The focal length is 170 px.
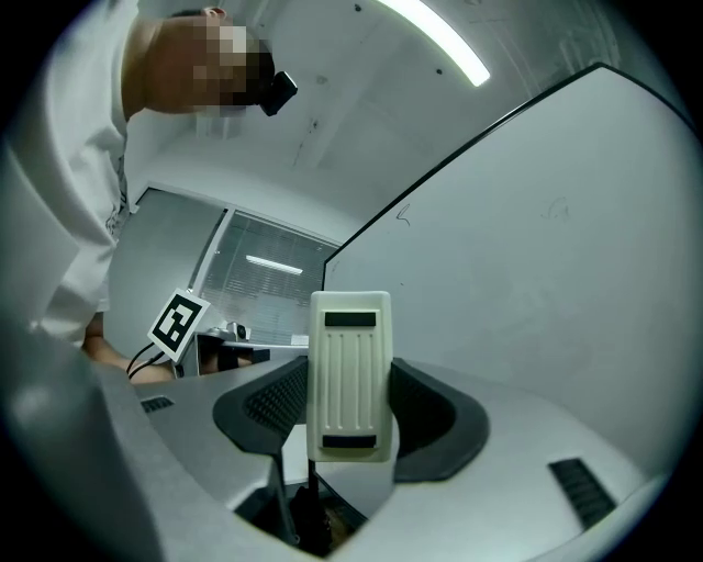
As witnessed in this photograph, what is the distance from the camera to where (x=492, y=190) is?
23.8 centimetres

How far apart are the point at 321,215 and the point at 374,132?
4.293 feet

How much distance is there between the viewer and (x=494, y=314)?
0.675ft

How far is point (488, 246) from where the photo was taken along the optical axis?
0.774ft

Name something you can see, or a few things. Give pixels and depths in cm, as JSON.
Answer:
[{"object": "cream eraser", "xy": [349, 374], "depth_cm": 9.5}]

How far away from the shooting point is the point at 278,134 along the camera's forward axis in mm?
1640

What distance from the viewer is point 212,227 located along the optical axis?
108.8 centimetres

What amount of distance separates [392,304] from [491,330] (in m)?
0.217

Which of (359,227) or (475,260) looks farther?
(359,227)

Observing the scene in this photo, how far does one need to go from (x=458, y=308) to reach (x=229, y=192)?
6.265 ft

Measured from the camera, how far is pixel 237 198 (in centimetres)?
131.0

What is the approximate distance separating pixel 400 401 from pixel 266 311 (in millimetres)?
1309

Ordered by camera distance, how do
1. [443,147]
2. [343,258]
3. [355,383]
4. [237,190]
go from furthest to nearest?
[443,147] > [237,190] > [343,258] > [355,383]

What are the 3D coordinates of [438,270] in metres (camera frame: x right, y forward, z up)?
(0.173, 0.308, 0.017)

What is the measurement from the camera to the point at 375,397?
0.090 meters

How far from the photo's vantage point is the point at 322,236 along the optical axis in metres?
1.696

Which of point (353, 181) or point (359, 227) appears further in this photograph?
point (353, 181)

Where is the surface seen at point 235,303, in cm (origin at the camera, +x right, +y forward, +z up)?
(-85.2, 106.8, -17.9)
